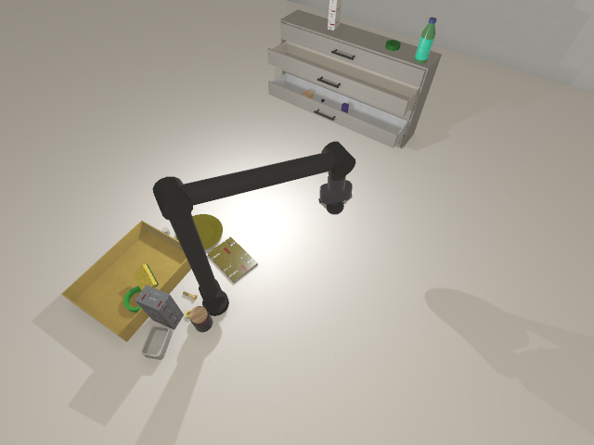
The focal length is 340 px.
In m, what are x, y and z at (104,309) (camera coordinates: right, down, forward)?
(-0.737, 0.332, 1.288)

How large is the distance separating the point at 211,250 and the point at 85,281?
488mm

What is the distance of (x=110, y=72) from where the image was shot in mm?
2308

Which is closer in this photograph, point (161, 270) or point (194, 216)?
point (161, 270)

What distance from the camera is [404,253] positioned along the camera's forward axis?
1.450 meters

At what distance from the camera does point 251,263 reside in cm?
139.8

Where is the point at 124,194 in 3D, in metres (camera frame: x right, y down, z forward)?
(-0.841, -0.138, 1.644)

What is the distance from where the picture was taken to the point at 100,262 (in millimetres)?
1345

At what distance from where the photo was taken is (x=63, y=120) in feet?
6.515

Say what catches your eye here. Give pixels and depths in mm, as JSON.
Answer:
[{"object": "sponge", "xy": [145, 277], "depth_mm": 1283}, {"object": "jar", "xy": [200, 319], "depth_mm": 1169}, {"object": "book", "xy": [232, 260], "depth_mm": 1408}, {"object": "box", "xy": [160, 307], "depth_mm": 1106}]

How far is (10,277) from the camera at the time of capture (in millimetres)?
1369

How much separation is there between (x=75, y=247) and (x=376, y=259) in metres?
1.298

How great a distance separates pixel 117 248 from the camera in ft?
4.571

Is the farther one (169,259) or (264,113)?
(264,113)

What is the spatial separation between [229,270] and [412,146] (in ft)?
3.982

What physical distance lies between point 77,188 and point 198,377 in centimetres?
114.6

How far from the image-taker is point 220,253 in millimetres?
1426
